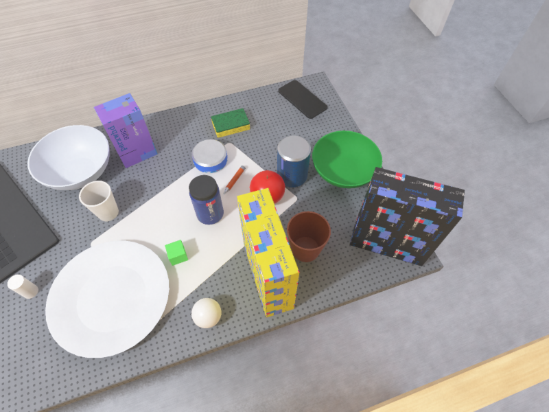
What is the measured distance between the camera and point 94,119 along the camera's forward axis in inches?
49.20

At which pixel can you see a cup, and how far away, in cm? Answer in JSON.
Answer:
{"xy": [307, 235], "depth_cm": 87.7}

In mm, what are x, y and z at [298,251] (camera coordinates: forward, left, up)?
(802, -48, -92)

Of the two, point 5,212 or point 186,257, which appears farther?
point 5,212

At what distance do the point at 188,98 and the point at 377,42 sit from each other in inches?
56.54

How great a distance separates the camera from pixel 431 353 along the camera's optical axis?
1.399 metres

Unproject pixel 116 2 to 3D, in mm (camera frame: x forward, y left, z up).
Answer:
(983, 392, 505)

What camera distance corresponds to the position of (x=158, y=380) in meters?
1.351

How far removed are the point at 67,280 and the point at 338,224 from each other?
58.9cm

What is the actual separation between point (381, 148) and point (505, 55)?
1.035 meters

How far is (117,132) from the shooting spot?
886 millimetres

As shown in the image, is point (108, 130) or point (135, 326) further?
point (108, 130)

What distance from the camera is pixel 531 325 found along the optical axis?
145.3 cm

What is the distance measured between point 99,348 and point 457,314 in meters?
1.250

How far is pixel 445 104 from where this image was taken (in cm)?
203.3

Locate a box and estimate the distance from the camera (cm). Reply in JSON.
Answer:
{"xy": [406, 216], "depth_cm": 71.8}

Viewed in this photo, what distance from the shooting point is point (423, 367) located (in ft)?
4.513

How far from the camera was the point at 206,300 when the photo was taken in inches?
29.91

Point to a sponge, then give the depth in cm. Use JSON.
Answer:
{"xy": [230, 122], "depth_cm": 102.9}
